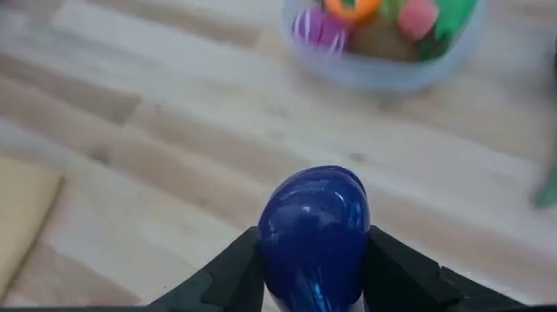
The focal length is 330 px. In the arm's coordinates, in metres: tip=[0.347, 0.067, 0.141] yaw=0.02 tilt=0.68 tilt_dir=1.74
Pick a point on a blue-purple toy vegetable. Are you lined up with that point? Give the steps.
Blue-purple toy vegetable: at (315, 225)
Spot straight below the gripper: (311, 237)
Offset right in the picture ≈ 0.002 m
Offset up in the picture ≈ 0.000 m
Picture right, in the arm's axes = (cos(yaw), sin(yaw)) = (cos(0.02), sin(0.02)) = (1.000, 0.020)
Picture up, in the arm's axes = (-sin(yaw), cos(yaw)) = (-0.020, 1.000)
Move = offset right × picture right + offset up × picture up = 0.002 × (1.000, 0.020) + 0.000 × (-0.020, 1.000) = (0.002, 0.000) m
Goal = tip + move = (0.347, 0.067) + (0.002, 0.000) = (0.349, 0.067) m
Distance to move = √(0.002² + 0.000²) = 0.002 m
Lined up (within 0.02 m)? 0.002 < 0.02, so yes
